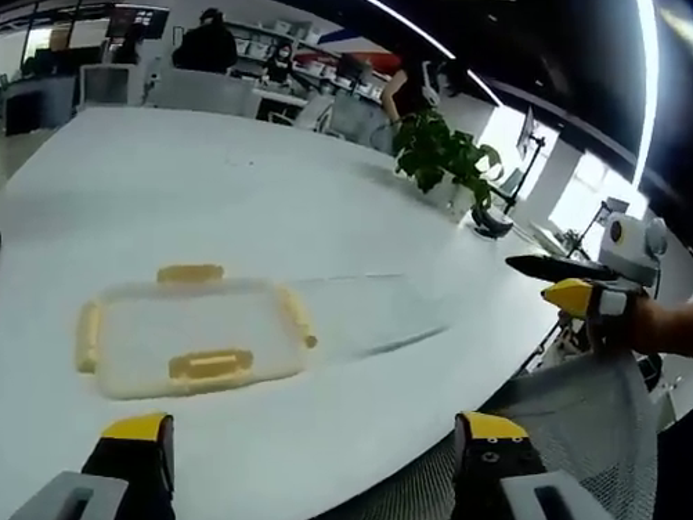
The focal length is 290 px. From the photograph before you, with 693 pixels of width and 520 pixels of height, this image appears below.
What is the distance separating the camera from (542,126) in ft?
15.280

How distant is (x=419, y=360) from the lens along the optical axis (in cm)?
29.9

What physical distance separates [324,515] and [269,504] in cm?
3.8

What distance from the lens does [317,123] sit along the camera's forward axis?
308.9 cm

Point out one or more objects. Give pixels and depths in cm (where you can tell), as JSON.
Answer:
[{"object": "white table", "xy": [170, 195], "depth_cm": 37.1}, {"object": "clear plastic container", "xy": [191, 338]}, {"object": "potted plant", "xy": [447, 154], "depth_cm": 82.9}]

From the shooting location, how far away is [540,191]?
192.14 inches

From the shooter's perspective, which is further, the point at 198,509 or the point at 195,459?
the point at 195,459

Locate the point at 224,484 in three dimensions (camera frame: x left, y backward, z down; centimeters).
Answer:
(7.3, -12.9, 13.7)

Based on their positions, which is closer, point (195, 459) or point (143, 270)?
point (195, 459)

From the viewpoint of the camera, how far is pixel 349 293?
13.66 inches

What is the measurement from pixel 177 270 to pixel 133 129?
641mm

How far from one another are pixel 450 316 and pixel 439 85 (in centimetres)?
193.6

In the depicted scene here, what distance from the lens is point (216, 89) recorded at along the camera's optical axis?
118.0 centimetres

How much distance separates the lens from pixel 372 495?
0.519 ft

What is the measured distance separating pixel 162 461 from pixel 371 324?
0.269m

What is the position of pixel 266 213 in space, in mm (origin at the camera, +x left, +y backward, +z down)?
(121, -430, -71)

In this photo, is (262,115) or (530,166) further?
(262,115)

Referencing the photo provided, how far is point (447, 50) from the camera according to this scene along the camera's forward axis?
429.1cm
